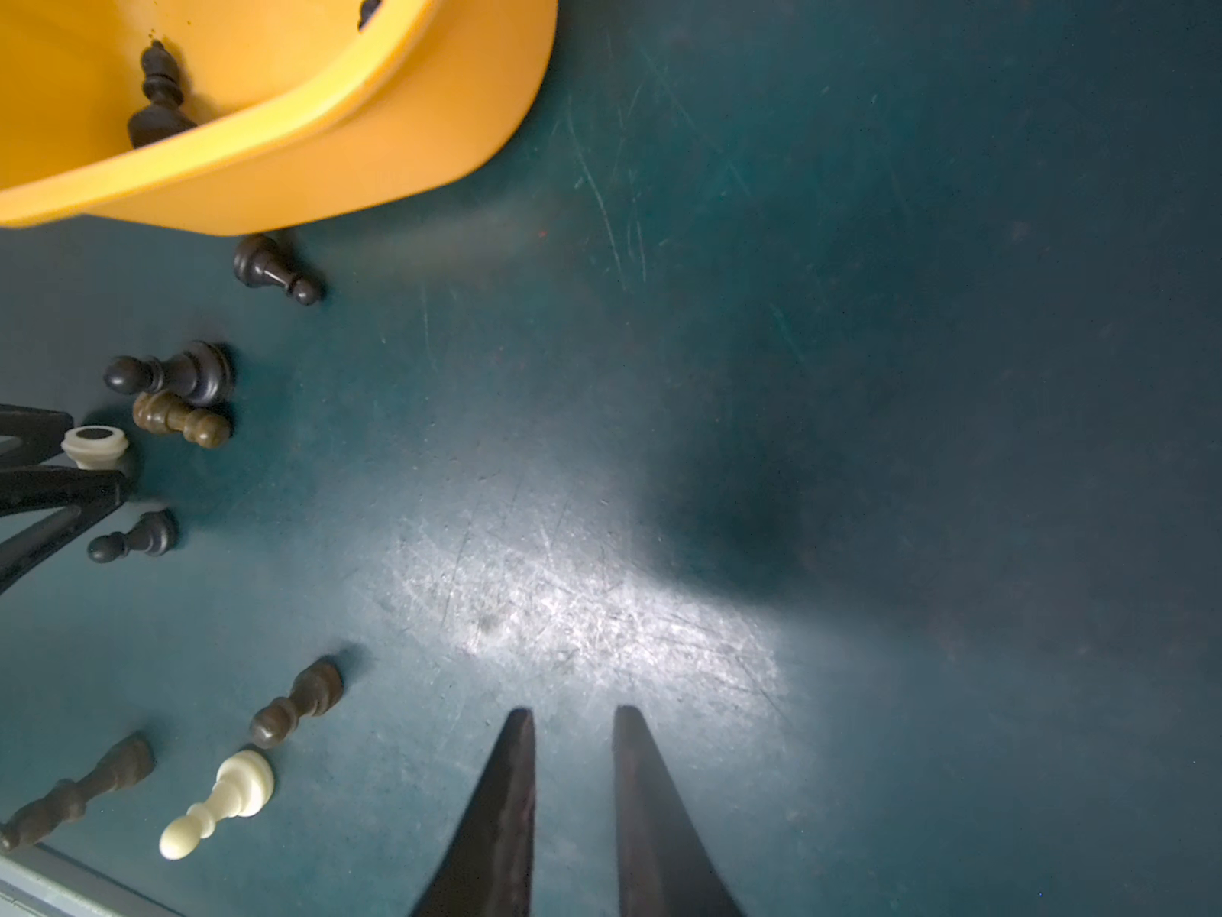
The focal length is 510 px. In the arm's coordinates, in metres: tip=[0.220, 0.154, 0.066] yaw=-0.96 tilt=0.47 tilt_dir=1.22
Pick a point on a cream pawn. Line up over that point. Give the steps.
Cream pawn: at (218, 802)
Where the gripper would land: (558, 744)
Gap right in the picture ≈ -0.141 m
Gap up in the picture ≈ -0.074 m
Picture right, in the arm's axes = (cos(yaw), sin(yaw)) = (cos(-0.96), sin(-0.96)) = (0.574, -0.819)
Picture up, in the arm's axes = (-sin(yaw), cos(yaw)) = (0.819, 0.574)
Move = gap right × picture right + gap up × picture up = -0.141 × (0.574, -0.819) + (-0.074) × (0.819, 0.574) = (-0.142, 0.073) m
New position = tip + move = (0.220, 0.154) + (-0.142, 0.073) = (0.078, 0.227) m
Distance to move = √((-0.142)² + 0.073²) = 0.160 m
Lined up before the move (within 0.02 m)? 0.160 ≥ 0.02, so no
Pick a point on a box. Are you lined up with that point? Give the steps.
Box: at (370, 119)
Where the gripper would land: (558, 744)
Gap right in the picture ≈ -0.038 m
Gap up in the picture ≈ 0.108 m
Picture right, in the arm's axes = (cos(yaw), sin(yaw)) = (cos(-0.96), sin(-0.96)) = (0.574, -0.819)
Picture up, in the arm's axes = (-sin(yaw), cos(yaw)) = (0.819, 0.574)
Move = gap right × picture right + gap up × picture up = -0.038 × (0.574, -0.819) + 0.108 × (0.819, 0.574) = (0.067, 0.093) m
New position = tip + move = (0.220, 0.154) + (0.067, 0.093) = (0.287, 0.247) m
Distance to move = √(0.067² + 0.093²) = 0.115 m
Lined up (within 0.02 m)? 0.115 ≥ 0.02, so no
